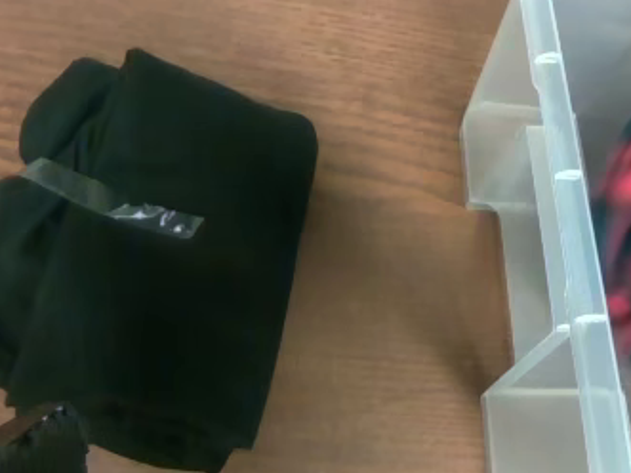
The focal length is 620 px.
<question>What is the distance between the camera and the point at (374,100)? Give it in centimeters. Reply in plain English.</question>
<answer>Looking through the camera, the point at (374,100) is about 37.2 cm away.</answer>
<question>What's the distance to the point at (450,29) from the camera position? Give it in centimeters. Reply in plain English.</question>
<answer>Measured from the camera, the point at (450,29) is 40.2 cm away.</answer>
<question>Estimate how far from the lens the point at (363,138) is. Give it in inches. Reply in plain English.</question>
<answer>The point at (363,138) appears at a camera distance of 14.2 in.</answer>
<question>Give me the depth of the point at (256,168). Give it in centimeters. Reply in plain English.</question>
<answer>In camera coordinates, the point at (256,168) has a depth of 29.6 cm.</answer>
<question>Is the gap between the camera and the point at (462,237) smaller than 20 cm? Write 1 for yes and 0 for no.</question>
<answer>0</answer>
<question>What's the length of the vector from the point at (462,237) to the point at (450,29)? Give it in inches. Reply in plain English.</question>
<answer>The distance from the point at (462,237) to the point at (450,29) is 5.9 in.</answer>
